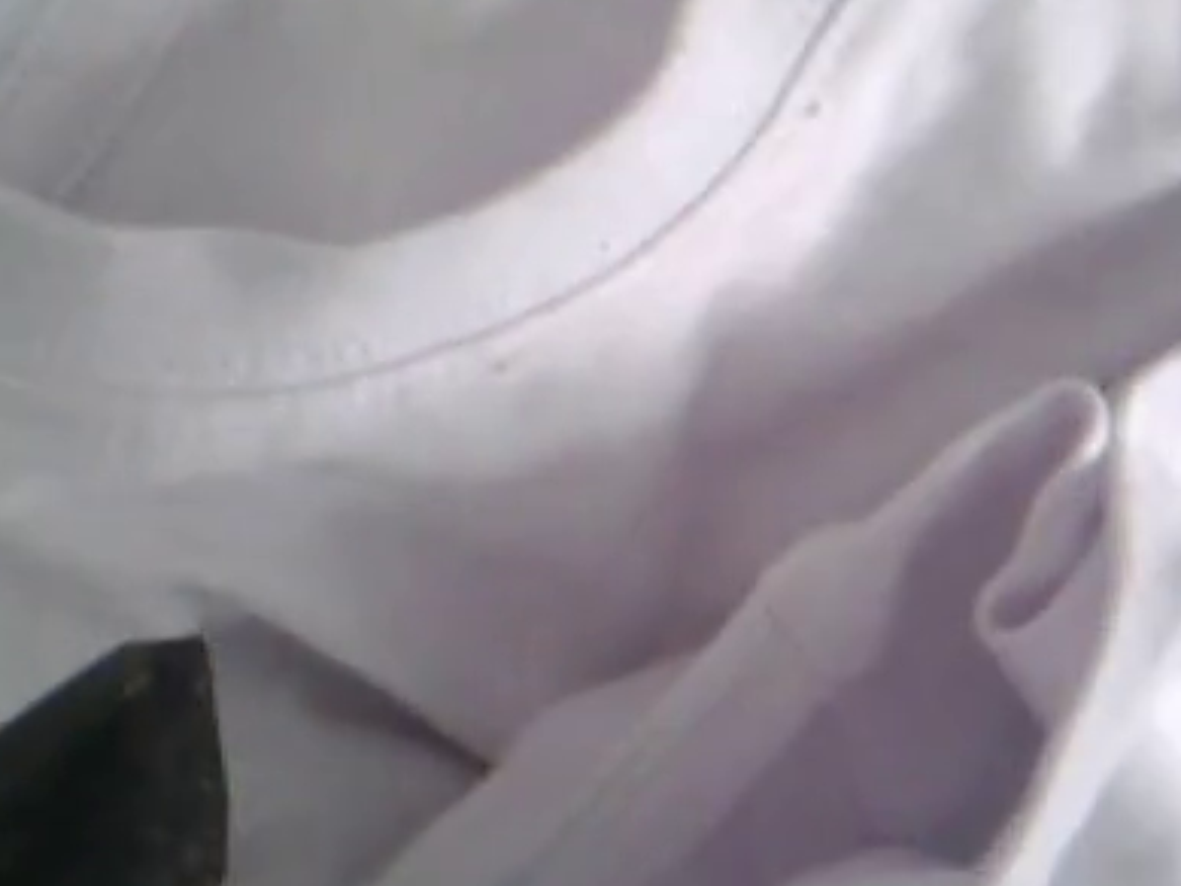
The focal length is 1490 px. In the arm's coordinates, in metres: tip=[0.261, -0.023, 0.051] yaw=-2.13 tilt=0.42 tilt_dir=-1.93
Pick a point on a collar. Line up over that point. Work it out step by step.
Collar: at (493, 289)
Going straight down, the gripper lands at: (554, 544)
Offset right in the image: about -0.007 m
Offset up in the image: about 0.031 m
Image right, in the arm's axes = (cos(yaw), sin(yaw)) = (cos(-2.13), sin(-2.13)) = (-0.531, -0.848)
Image up, in the arm's axes = (-sin(yaw), cos(yaw)) = (0.848, -0.531)
Move = offset right * image right + offset up * image up = -0.007 * (-0.531, -0.848) + 0.031 * (0.848, -0.531) = (0.030, -0.011) m
Goal = tip + move = (0.261, -0.023) + (0.030, -0.011) = (0.291, -0.034) m
Distance to move = sqrt(0.030^2 + (-0.011)^2) = 0.032 m
Already lined up (within 0.02 m)? 0.032 >= 0.02, so no
